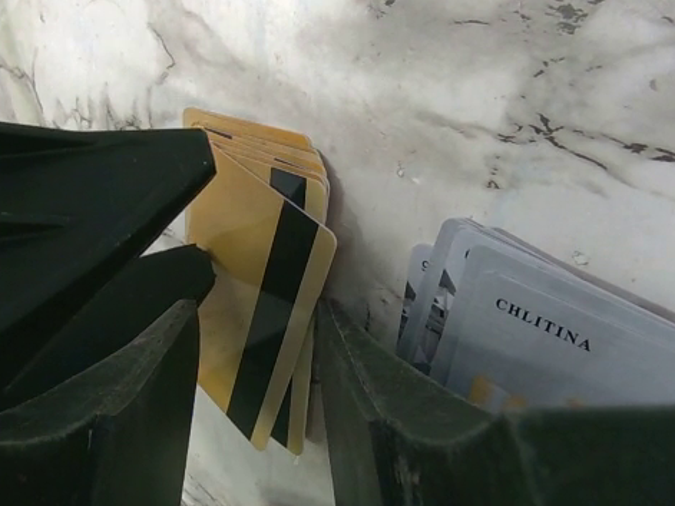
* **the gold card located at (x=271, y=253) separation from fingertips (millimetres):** 17
